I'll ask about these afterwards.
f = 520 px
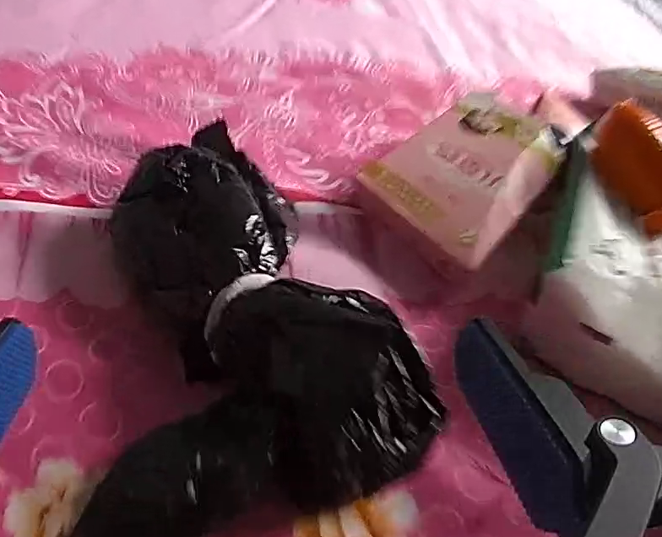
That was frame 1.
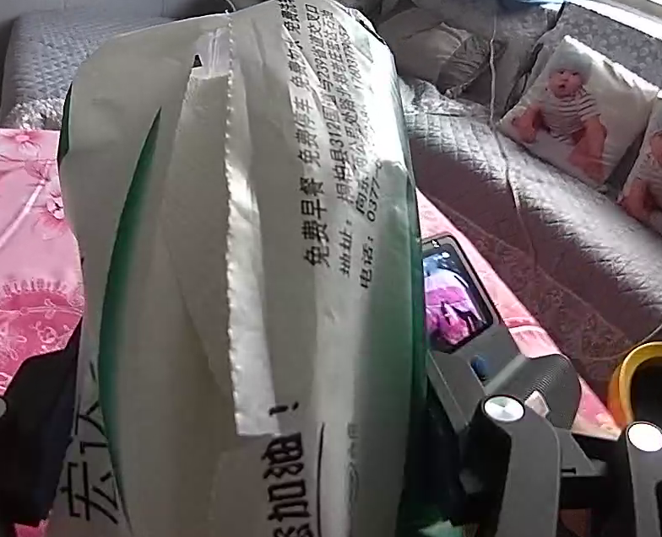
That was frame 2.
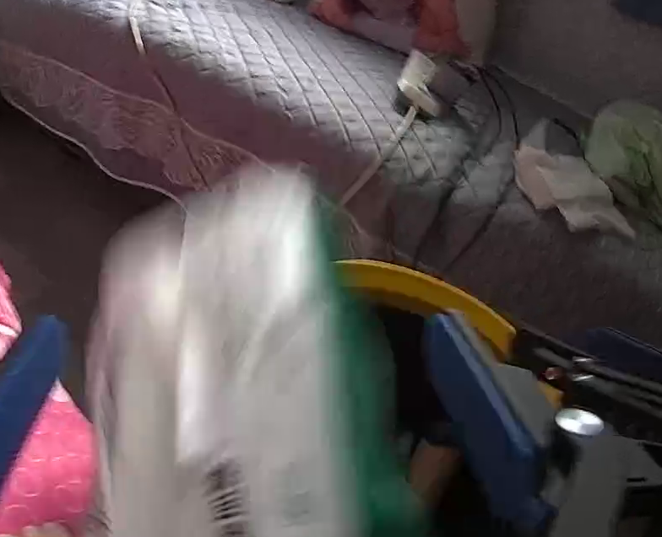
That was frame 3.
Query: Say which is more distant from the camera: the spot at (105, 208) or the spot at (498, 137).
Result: The spot at (105, 208)
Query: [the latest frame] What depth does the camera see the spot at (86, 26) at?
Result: 74.1 centimeters
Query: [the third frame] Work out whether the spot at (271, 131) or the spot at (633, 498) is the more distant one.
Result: The spot at (271, 131)
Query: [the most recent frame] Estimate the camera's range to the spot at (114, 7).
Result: 76.2 centimeters
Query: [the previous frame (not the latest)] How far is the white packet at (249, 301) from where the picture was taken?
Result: 8.5 centimeters
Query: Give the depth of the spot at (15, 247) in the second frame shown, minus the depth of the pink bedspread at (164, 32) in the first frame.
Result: 8.4 centimeters
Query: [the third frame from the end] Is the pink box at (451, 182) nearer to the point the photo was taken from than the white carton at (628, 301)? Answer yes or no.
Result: No
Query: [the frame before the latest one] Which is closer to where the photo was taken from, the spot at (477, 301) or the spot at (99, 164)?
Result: The spot at (99, 164)
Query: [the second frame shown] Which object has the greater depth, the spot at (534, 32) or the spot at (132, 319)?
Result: The spot at (534, 32)
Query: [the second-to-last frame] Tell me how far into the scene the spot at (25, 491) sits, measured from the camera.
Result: 6.5 centimeters
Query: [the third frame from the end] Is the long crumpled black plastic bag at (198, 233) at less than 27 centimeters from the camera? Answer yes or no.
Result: Yes
